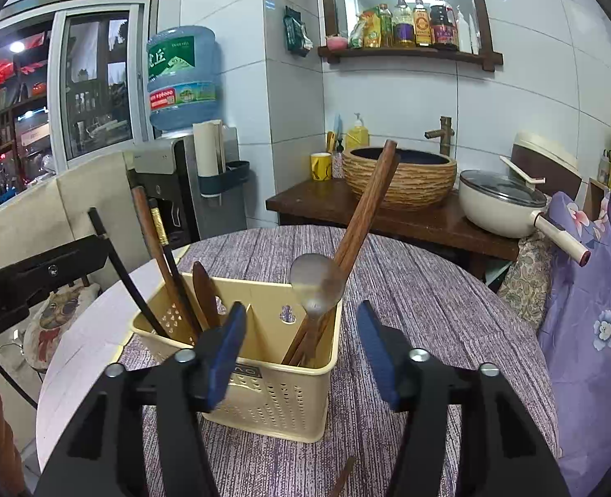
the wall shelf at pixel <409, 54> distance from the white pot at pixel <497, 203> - 26.7 inches
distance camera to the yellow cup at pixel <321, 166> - 38.7 inches
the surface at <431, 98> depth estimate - 30.6 inches
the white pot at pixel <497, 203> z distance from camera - 18.5 inches
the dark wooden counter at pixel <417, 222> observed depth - 24.4 inches
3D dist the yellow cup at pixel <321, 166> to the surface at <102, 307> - 34.9 inches
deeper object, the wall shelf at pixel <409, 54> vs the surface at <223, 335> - the wall shelf at pixel <409, 54>
